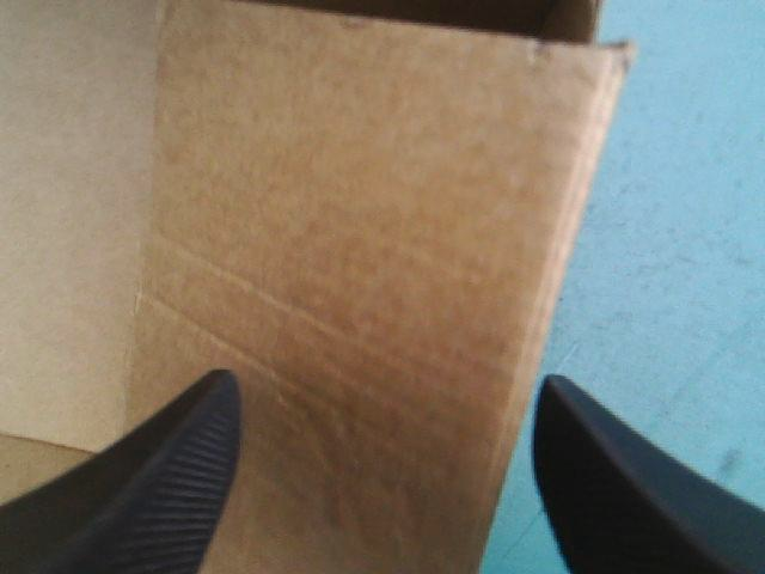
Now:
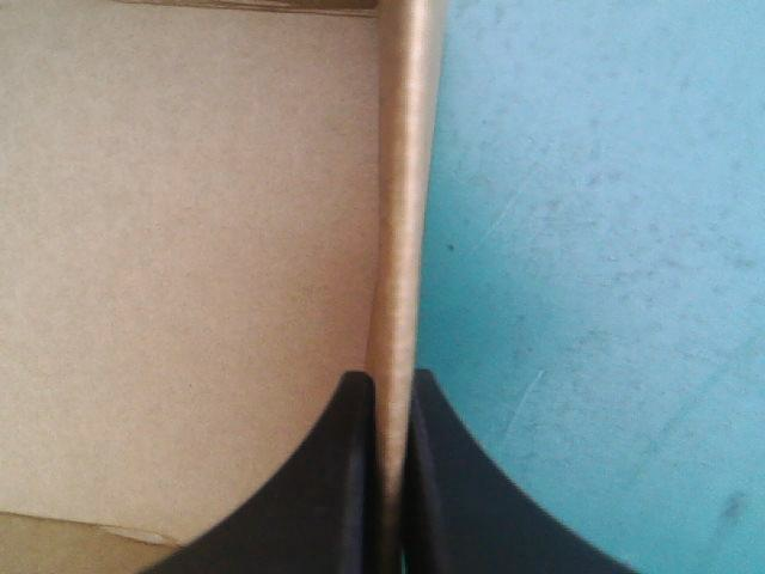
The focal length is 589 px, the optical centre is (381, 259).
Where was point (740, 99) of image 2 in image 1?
[742, 132]
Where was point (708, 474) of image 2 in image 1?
[709, 434]
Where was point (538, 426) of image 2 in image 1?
hidden
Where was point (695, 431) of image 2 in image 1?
[700, 398]
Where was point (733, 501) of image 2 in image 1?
[730, 457]
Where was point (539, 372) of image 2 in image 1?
[574, 345]
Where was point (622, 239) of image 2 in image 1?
[645, 238]
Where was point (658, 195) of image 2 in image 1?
[675, 204]
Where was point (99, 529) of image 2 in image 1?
hidden
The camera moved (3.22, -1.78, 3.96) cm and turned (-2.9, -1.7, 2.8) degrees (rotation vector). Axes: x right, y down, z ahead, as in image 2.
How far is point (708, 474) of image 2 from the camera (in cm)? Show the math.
Match in image 1: (709, 434)
Lens distortion: small
Without the rotation = (709, 434) rotated by (2.9, 1.7, -2.8) degrees = (735, 388)
Parallax in y = 388 - 474 = -86 px
Pixels from centre = 388 - 259 = 129 px
Depth = (focal length * move down - pixels from centre * move ahead) / parallax = (589 * (-1.78) - 129 * 3.96) / (-86) = (-1048.42 - 510.84) / (-86) = -1559.26 / (-86) = 18.1 cm
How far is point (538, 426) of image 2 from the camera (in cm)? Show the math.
Match in image 1: hidden, so can't triangulate
Depth by eye ~ 18.8 cm
